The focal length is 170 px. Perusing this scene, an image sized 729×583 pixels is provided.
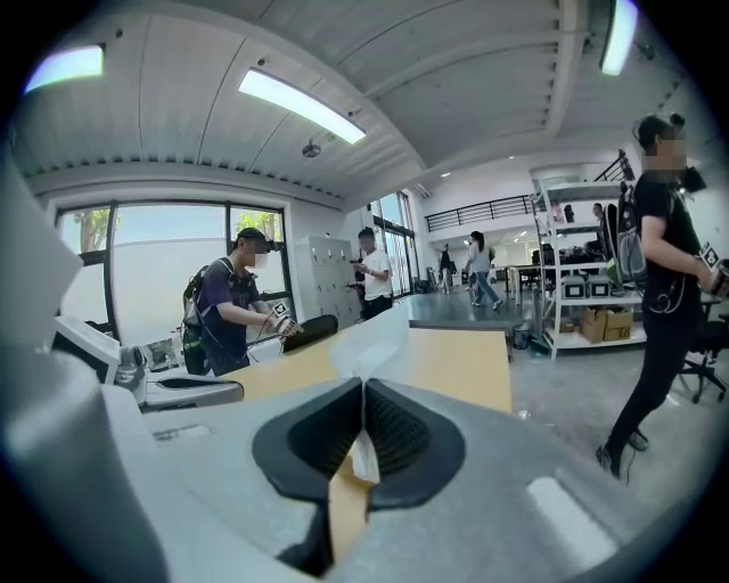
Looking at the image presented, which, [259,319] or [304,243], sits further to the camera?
[304,243]

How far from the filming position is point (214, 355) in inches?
31.68

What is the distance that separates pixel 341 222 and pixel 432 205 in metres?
3.183

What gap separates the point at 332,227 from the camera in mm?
3111

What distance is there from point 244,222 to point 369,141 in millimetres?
2069

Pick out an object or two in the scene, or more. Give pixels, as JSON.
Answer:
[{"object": "tissue", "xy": [370, 336]}]

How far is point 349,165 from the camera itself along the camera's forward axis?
217.1cm

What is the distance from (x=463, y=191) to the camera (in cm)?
416.3

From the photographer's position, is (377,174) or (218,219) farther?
(377,174)

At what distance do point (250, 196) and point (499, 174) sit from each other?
5740 millimetres

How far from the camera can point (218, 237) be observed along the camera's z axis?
183.8 centimetres

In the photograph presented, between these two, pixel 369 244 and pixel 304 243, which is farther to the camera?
pixel 304 243

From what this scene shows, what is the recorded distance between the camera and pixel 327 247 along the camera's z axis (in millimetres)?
2490

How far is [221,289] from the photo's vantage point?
2.565 ft

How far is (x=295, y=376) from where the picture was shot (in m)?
0.622

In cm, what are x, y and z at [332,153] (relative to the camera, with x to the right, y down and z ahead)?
(-46.1, -181.8, 183.6)

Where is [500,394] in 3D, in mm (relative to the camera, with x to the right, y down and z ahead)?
(352, 269, 346)

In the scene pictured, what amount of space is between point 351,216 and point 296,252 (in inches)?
66.65
